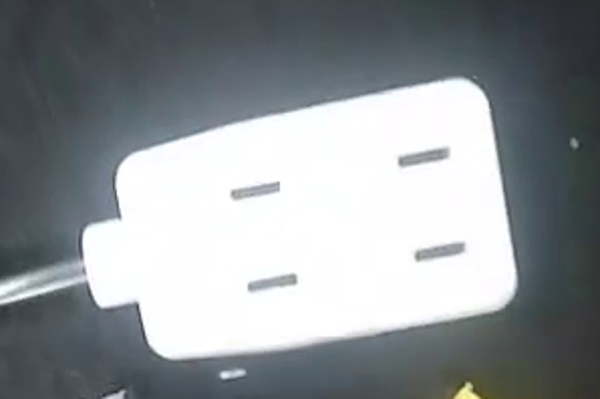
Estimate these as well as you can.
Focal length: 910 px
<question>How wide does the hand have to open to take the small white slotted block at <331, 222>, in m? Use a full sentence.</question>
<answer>The true width of the small white slotted block at <331, 222> is 0.030m.</answer>
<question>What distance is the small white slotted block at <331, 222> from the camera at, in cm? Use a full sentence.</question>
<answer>Measured from the camera, the small white slotted block at <331, 222> is 11.9cm away.</answer>
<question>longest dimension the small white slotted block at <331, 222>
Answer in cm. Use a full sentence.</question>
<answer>The true length of the small white slotted block at <331, 222>, not its pixel size, is 5.7cm.</answer>
